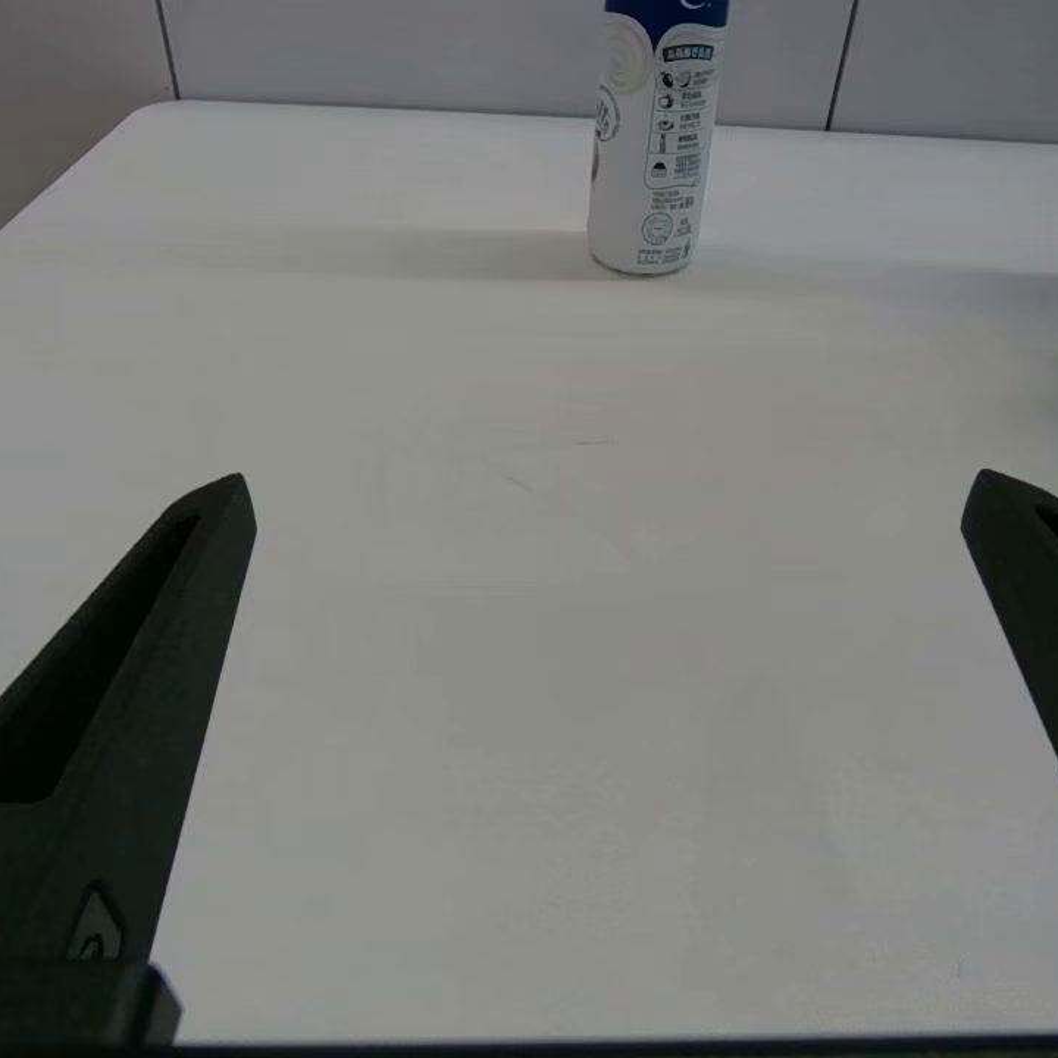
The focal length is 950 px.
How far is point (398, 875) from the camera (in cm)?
21.0
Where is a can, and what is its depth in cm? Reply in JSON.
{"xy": [657, 97], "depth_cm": 39.9}
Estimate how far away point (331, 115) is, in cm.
61.9
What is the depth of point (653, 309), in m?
0.427
